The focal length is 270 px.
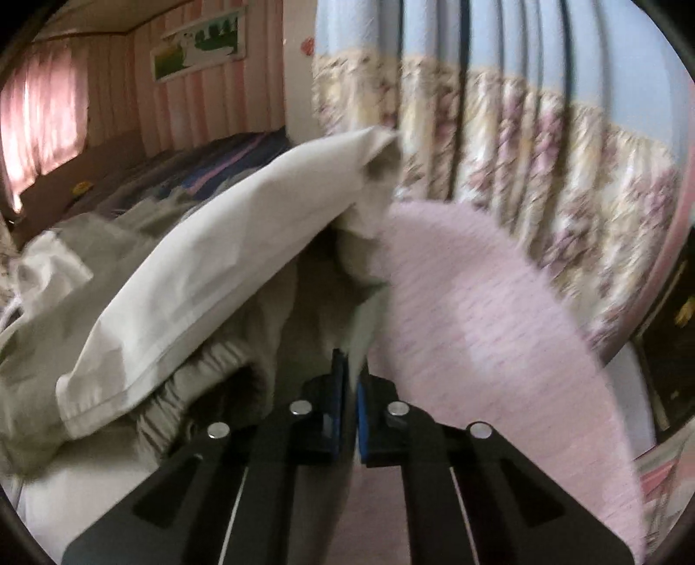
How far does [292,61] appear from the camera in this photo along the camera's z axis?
5.474 ft

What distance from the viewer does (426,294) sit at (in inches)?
9.31

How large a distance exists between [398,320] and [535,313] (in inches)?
5.56

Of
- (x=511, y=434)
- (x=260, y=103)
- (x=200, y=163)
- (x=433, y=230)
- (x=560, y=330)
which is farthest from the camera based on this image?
(x=260, y=103)

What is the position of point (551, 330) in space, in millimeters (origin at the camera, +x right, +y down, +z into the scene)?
(189, 42, 196)

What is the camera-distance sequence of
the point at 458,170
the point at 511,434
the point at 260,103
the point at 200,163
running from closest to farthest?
the point at 511,434, the point at 458,170, the point at 200,163, the point at 260,103

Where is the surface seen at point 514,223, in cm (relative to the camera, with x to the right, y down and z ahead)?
(31.4, -11.8, 42.7)

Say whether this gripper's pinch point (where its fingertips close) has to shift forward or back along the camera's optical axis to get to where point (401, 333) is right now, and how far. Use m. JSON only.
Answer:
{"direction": "forward", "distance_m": 0.073}

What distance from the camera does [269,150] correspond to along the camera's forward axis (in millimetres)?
1667

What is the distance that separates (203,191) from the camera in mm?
1079

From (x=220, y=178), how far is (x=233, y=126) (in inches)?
75.18

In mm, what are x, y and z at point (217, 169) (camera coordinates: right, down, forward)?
(-779, -687, 1339)

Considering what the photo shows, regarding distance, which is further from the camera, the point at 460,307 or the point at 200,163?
the point at 200,163

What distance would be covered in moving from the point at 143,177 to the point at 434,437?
7.684 feet

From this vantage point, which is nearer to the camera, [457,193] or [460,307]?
[460,307]

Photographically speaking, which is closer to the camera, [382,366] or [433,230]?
[382,366]

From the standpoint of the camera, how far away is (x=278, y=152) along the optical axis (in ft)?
5.31

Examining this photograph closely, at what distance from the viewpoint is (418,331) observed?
0.20 m

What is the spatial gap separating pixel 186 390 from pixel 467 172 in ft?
1.52

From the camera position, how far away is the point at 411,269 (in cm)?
26.4

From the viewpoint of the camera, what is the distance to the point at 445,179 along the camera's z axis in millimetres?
405

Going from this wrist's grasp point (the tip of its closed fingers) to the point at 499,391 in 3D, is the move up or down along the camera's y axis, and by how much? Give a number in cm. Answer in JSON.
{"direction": "down", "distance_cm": 3.8}

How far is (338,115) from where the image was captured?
0.36m

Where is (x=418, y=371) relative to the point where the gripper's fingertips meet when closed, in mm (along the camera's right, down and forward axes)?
(47, 23, 46)

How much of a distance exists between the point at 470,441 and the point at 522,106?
46.4 cm

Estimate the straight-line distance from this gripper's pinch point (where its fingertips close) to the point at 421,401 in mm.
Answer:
66

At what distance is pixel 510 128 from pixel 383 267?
31.9 cm
